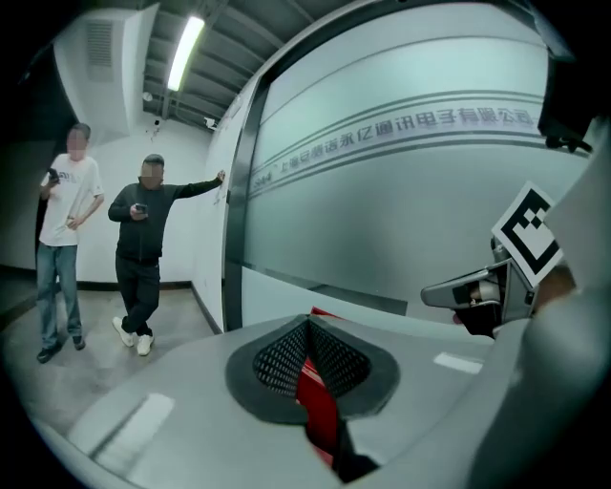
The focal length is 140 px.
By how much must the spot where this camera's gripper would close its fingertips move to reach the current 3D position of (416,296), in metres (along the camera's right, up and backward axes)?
(0.274, -0.079, -0.182)

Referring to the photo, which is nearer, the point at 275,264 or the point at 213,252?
the point at 275,264

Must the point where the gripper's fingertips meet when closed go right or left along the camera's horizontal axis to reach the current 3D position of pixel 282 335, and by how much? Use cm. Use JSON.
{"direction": "left", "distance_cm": 2.0}

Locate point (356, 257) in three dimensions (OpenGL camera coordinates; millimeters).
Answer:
(157, -41, -409)

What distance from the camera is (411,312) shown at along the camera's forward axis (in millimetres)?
294

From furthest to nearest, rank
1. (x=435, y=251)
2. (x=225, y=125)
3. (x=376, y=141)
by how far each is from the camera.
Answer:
(x=225, y=125) > (x=376, y=141) > (x=435, y=251)

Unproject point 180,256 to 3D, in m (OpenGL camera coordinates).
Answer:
(-2.241, -0.235, -2.164)

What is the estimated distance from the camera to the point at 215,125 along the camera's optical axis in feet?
5.438

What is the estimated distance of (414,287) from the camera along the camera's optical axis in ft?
0.980

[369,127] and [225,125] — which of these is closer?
[369,127]

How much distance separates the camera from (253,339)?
65 millimetres

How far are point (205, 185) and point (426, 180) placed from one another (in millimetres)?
1473

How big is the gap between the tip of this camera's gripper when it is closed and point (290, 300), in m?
0.510

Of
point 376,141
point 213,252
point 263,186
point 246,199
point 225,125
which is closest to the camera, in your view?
point 376,141

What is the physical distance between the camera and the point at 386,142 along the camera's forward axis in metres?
0.351

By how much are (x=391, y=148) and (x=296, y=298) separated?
2.040 feet

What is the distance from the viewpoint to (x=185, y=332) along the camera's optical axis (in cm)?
108.2

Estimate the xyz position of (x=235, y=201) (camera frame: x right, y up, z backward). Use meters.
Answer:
(-0.438, 0.275, -0.857)

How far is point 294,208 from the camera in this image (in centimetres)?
59.3

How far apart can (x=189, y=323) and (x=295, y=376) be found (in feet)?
6.373

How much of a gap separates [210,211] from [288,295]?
1.339m

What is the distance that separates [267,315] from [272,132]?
1.077 meters

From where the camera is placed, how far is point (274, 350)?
6.3 centimetres

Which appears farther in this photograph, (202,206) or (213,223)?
(202,206)

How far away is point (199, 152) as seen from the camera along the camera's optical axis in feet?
7.195

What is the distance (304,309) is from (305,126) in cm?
81.6

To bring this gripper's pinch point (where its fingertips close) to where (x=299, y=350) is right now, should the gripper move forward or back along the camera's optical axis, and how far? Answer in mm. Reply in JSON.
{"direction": "back", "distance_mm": 28}
